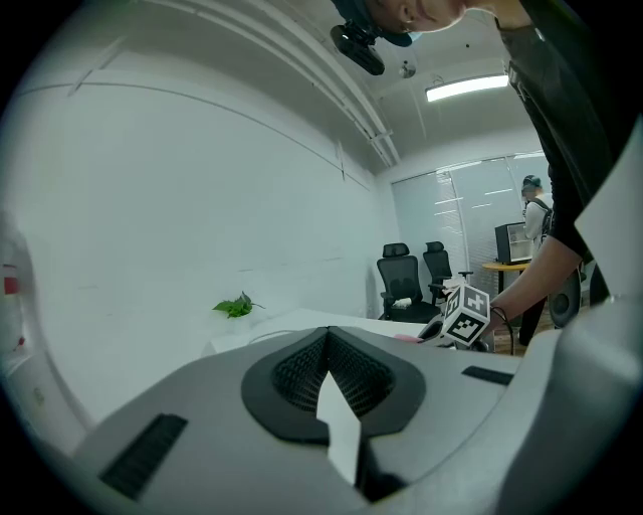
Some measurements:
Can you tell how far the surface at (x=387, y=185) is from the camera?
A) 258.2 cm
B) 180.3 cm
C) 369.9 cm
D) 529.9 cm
A
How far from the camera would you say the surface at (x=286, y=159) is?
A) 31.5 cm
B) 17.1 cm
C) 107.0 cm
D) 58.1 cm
C
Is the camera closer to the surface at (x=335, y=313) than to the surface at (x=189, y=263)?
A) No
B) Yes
A
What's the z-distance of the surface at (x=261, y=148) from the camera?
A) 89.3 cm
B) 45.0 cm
A
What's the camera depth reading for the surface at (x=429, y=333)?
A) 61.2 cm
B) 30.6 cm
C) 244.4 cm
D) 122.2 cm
B
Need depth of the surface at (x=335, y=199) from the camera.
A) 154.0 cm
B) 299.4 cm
A
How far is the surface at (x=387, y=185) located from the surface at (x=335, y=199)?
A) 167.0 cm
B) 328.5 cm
A
